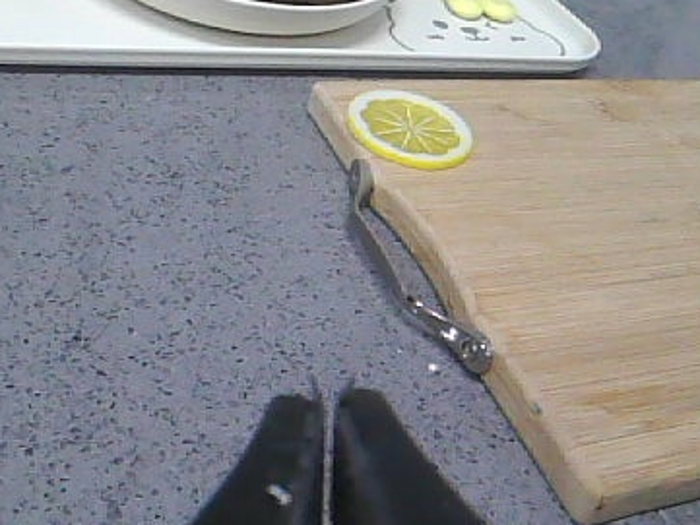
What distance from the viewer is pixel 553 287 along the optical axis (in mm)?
358

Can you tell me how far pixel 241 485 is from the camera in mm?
94

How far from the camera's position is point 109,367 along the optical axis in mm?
301

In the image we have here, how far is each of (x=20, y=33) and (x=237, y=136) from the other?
11.6 cm

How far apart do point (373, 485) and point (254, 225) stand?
11.17 inches

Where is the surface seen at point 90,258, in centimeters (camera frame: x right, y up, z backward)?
(-9.3, 0.1, -33.7)

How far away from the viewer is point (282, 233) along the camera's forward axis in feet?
1.23

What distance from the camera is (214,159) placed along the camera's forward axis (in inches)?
15.85

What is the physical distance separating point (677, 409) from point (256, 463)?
0.26m

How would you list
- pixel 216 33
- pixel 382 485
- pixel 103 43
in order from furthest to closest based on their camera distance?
1. pixel 216 33
2. pixel 103 43
3. pixel 382 485

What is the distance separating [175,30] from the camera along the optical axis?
475 mm

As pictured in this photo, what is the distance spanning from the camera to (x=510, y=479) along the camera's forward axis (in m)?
0.30

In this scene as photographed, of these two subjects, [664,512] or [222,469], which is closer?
[222,469]

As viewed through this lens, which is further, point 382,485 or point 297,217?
point 297,217

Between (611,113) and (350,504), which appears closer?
(350,504)

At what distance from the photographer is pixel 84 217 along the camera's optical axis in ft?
1.16

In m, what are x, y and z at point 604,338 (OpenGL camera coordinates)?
(0.090, -0.027, -0.342)

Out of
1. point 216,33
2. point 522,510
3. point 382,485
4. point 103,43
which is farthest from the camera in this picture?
point 216,33

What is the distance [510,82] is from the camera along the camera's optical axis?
1.605 ft

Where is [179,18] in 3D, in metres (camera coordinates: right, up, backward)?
(-0.088, 0.126, -0.485)

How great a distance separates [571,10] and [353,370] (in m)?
0.41

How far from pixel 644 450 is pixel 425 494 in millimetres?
232

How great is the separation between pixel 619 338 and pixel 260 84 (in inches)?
8.50
